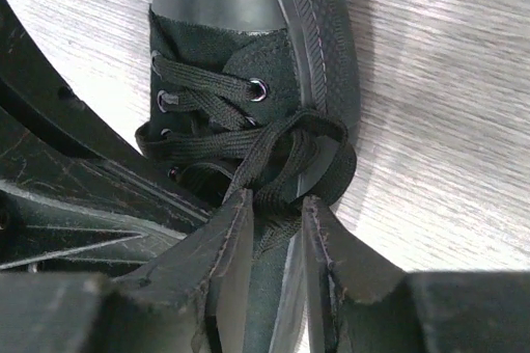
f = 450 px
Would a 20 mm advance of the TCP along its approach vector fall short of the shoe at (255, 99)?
yes

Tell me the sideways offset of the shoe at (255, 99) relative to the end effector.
About 8 mm left, I think.

